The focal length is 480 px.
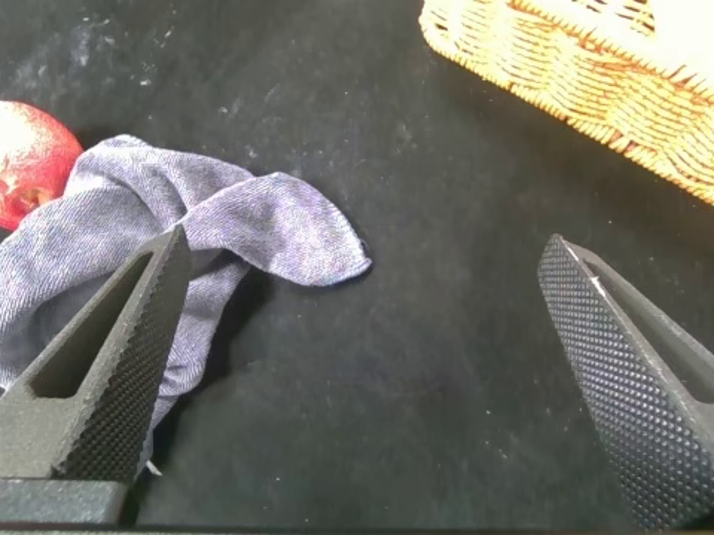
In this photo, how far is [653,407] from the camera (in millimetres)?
83

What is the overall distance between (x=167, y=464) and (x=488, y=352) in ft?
0.58

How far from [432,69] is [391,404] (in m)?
0.18

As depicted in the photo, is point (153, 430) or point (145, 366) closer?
point (145, 366)

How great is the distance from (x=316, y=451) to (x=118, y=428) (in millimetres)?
170

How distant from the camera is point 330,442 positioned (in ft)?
0.77

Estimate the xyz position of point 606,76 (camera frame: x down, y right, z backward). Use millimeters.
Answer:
(-77, 100, -200)

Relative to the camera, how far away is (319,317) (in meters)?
0.25

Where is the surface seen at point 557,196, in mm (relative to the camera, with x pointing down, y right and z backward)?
(-34, 95, -236)

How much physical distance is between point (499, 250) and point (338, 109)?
11.8 centimetres

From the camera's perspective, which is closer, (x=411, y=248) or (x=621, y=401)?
(x=621, y=401)

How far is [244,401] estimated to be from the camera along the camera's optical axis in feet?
0.81

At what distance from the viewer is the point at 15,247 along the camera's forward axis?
207mm

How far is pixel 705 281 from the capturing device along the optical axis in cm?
21.6

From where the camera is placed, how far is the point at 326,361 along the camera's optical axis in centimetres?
24.3

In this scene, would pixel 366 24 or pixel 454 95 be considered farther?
pixel 366 24

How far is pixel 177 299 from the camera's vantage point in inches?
4.33

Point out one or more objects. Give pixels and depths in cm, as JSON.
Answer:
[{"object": "cloth", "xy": [79, 241], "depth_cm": 21.8}]
